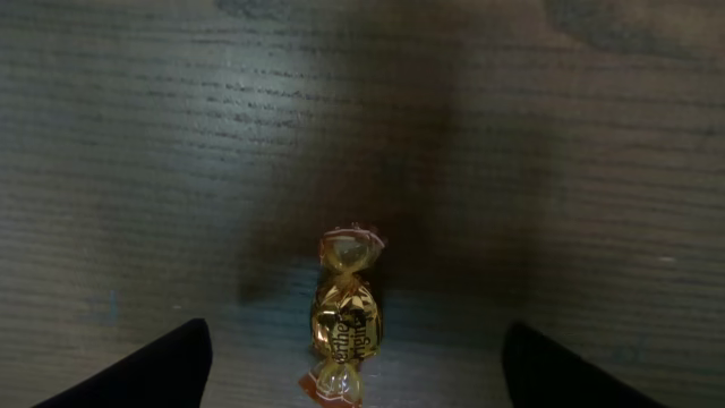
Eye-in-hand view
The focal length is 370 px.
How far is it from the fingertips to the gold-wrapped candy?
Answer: About 0.2 inches
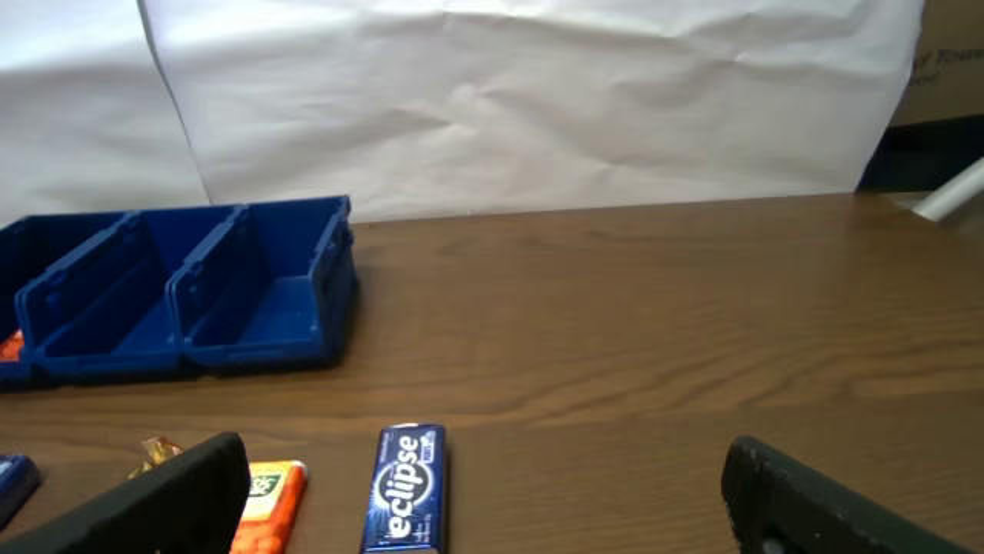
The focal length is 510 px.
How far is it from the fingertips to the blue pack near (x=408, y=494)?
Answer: About 7.1 inches
